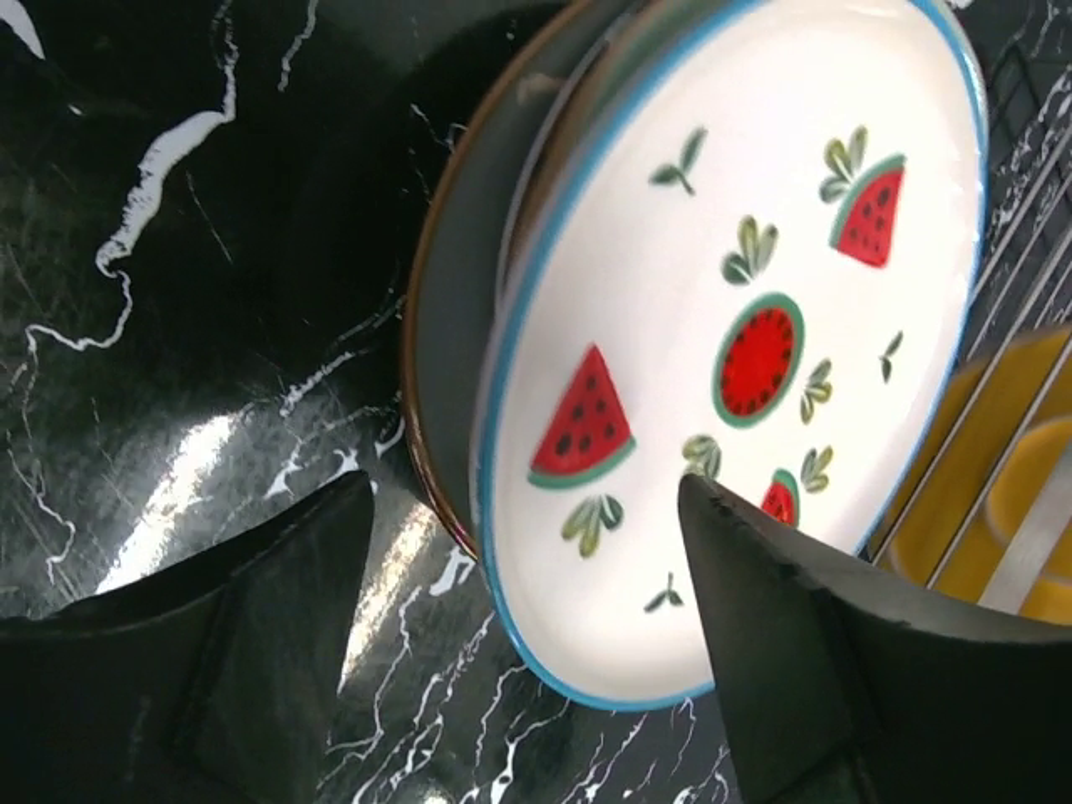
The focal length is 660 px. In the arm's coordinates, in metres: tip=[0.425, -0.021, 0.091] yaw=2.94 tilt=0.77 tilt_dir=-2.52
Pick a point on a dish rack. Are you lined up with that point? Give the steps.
Dish rack: at (1022, 293)
Going straight down, the gripper lands at: (524, 489)
Error right in the picture ≈ 0.432 m
Error up in the picture ≈ 0.004 m
Picture right, in the arm's axes = (cos(yaw), sin(yaw)) = (cos(2.94), sin(2.94)) = (-0.980, 0.200)
Picture up, in the arm's axes = (-sin(yaw), cos(yaw)) = (-0.200, -0.980)
Move = error right × picture right + error up × picture up = 0.432 × (-0.980, 0.200) + 0.004 × (-0.200, -0.980) = (-0.424, 0.082) m
New position = tip + move = (0.425, -0.021) + (-0.424, 0.082) = (0.001, 0.061) m
Length of the move = √((-0.424)² + 0.082²) = 0.432 m
Lined up (within 0.02 m)? 0.432 ≥ 0.02, so no
